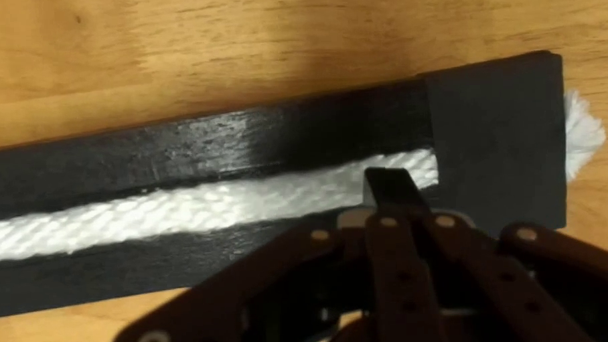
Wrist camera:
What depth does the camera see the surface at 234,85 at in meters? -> 0.231 m
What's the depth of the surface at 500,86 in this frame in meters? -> 0.181 m
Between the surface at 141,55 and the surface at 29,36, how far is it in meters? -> 0.052 m
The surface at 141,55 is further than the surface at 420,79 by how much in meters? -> 0.045 m
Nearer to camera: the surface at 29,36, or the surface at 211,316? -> the surface at 211,316
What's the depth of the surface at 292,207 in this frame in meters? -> 0.196 m
